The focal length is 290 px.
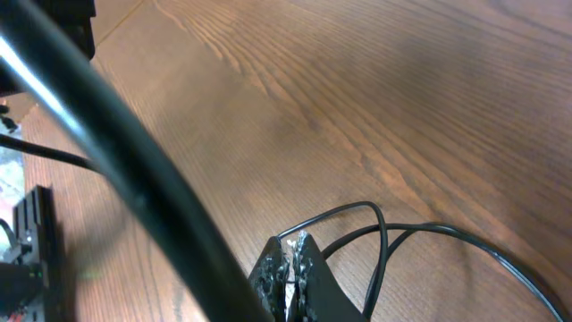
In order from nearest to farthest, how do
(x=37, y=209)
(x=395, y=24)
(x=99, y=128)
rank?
(x=99, y=128) → (x=395, y=24) → (x=37, y=209)

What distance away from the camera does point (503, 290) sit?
0.661 ft

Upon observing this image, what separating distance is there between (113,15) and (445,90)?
81.5cm

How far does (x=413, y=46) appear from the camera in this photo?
0.326 m

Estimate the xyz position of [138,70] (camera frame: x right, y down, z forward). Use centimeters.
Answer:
(-29.4, -18.1, 58.5)

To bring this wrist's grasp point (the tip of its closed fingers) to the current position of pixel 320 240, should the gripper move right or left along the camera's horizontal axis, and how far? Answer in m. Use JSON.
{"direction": "right", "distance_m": 0.035}

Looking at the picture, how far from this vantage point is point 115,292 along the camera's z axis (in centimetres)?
35.2

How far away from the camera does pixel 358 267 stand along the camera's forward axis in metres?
0.248

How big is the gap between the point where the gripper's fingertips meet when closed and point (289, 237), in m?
0.198

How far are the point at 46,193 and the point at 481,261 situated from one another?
2.109ft

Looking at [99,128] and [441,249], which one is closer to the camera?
[99,128]

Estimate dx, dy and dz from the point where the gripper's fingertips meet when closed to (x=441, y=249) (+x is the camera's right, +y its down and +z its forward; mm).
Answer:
(125, 36, 134)

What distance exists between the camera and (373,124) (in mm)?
303

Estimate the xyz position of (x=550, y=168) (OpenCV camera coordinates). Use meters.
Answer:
(0.206, 0.007, 0.221)

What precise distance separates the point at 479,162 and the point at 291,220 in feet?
0.578

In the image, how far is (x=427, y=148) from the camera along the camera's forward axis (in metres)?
0.269

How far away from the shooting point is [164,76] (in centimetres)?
53.0

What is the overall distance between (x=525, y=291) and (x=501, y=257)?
0.024 metres

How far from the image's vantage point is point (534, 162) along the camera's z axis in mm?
227

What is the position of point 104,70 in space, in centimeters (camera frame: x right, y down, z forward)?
(-41.0, -20.4, 65.8)

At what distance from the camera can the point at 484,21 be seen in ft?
0.990

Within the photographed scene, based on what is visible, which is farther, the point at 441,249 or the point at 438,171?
the point at 438,171

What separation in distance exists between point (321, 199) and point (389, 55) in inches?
7.34

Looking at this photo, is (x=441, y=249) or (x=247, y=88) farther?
(x=247, y=88)

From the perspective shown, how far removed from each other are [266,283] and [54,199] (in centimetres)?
59.4

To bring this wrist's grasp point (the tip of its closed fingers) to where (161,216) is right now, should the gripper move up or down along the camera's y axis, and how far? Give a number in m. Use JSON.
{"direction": "up", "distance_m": 0.026}

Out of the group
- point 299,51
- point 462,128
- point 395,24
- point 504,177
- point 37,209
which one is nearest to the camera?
point 504,177
